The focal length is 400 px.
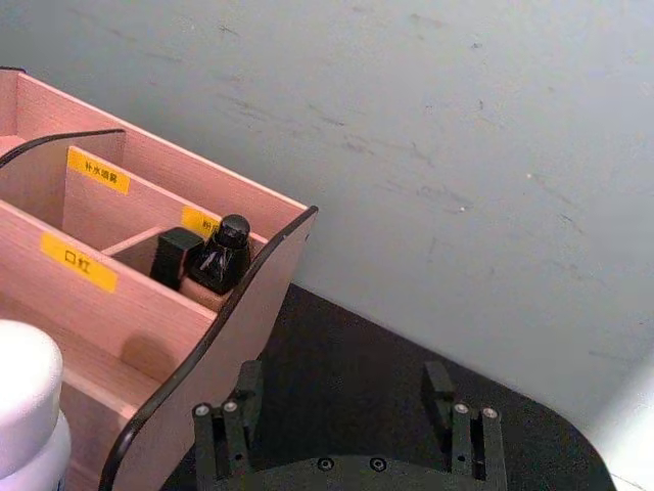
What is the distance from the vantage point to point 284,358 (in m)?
0.348

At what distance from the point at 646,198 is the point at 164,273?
381 millimetres

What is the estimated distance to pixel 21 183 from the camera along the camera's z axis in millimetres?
248

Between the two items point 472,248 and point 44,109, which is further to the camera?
point 472,248

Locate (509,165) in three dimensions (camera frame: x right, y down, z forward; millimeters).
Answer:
(165, -72, 357)

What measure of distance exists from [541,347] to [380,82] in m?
0.307

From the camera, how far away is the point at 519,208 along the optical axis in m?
0.367

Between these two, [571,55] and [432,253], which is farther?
[432,253]

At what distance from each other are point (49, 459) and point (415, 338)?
378 mm

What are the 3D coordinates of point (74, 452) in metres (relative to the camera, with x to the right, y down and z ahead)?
(-0.111, 0.092, 0.177)

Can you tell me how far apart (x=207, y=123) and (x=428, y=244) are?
0.264 m

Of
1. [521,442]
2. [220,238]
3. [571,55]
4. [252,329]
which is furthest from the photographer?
[521,442]

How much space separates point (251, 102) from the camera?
0.405 m

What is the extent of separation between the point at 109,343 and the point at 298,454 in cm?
14.3

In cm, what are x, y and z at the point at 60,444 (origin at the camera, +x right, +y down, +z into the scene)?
(-8.0, 6.0, 12.0)

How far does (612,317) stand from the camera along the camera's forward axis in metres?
0.377

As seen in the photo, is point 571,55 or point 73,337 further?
point 571,55

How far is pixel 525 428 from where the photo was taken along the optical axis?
381 mm

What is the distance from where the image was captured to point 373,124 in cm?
37.8

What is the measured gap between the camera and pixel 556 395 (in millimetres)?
420

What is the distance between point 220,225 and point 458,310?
0.291 m

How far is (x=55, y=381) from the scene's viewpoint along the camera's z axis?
0.345ft

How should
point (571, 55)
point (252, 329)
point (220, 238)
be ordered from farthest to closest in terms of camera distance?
1. point (571, 55)
2. point (252, 329)
3. point (220, 238)
